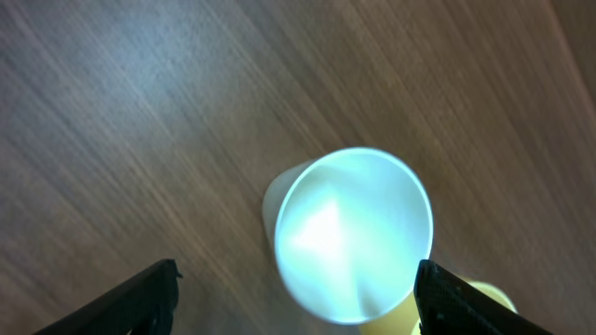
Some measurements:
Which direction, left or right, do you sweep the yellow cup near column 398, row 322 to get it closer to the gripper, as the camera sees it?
Left.
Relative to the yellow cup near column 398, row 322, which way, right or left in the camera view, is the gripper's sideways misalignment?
Left.
